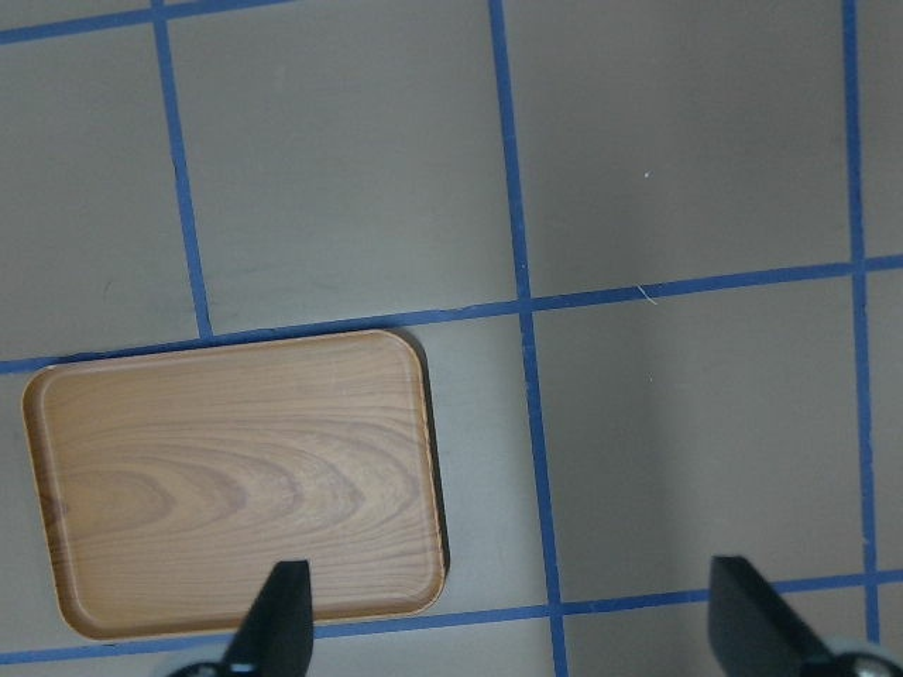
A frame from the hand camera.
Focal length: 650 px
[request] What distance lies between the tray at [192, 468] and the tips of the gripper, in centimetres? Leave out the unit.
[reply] 44
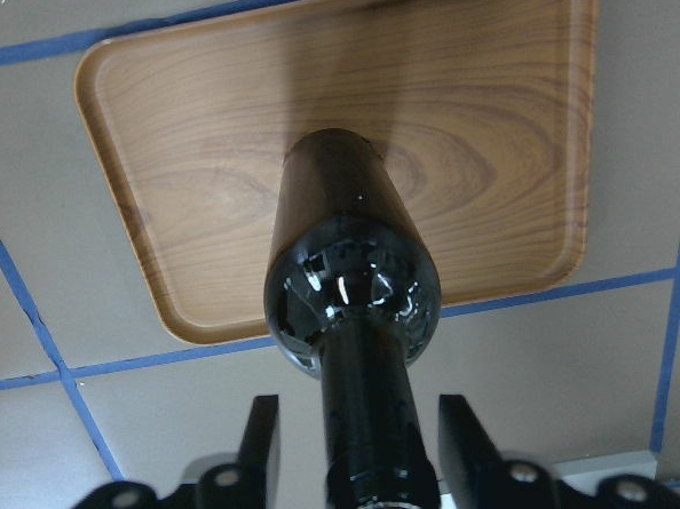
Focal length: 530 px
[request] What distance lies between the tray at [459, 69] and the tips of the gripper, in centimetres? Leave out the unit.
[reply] 24
